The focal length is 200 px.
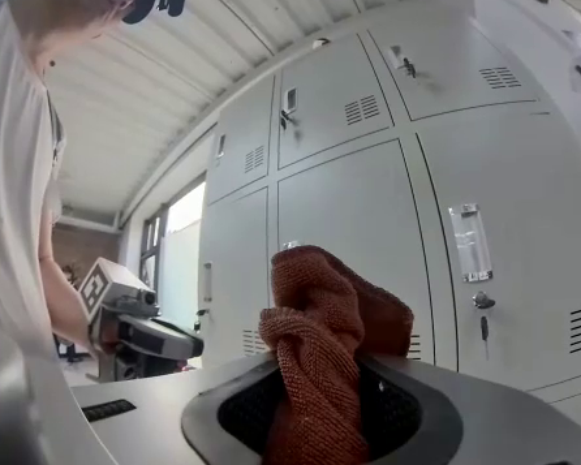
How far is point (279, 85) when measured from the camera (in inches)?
21.75

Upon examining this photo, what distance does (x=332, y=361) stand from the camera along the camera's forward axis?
6.9 cm

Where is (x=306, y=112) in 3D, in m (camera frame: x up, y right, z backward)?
(0.284, 0.032, -0.435)

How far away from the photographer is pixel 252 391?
2.36 inches

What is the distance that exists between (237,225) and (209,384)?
44.2cm

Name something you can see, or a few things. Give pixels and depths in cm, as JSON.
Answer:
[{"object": "rust-red cloth", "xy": [325, 365], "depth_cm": 6.8}]

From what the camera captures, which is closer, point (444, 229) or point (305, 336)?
point (305, 336)

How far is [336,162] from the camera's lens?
34.1cm

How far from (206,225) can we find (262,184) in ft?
0.768

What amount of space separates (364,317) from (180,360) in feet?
0.669

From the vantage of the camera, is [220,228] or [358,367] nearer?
[358,367]

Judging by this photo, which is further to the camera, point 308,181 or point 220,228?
point 220,228

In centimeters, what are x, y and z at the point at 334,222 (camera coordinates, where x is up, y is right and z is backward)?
(1.8, 7.1, -31.6)

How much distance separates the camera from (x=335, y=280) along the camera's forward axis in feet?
0.300

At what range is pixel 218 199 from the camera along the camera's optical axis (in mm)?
571

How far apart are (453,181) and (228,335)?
525 mm

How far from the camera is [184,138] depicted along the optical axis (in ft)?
6.747

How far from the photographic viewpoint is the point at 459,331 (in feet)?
0.537
